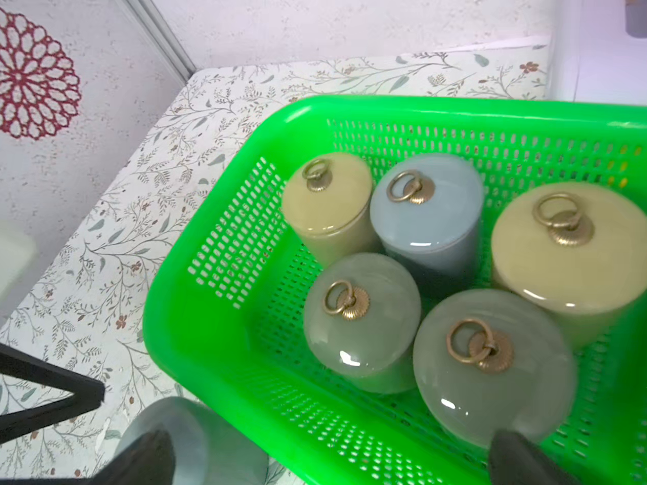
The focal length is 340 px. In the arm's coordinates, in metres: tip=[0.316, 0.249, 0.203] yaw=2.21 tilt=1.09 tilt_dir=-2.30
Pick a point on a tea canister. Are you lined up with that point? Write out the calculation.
Tea canister: at (205, 467)
Going straight down, the gripper lands at: (415, 481)
Gap right in the image ≈ -0.130 m
Gap up in the image ≈ 0.008 m
Image right, in the arm's axes = (cos(yaw), sin(yaw)) = (cos(2.21), sin(2.21)) = (-0.597, 0.803)
Image up, in the arm's axes = (-sin(yaw), cos(yaw)) = (-0.803, -0.597)
Move = gap right × image right + gap up × image up = -0.130 × (-0.597, 0.803) + 0.008 × (-0.803, -0.597) = (0.071, -0.109) m
Goal = tip + move = (0.316, 0.249) + (0.071, -0.109) = (0.387, 0.140) m
Length of the move = √(0.071² + (-0.109)²) = 0.130 m
Lined up (within 0.02 m)? 0.130 ≥ 0.02, so no
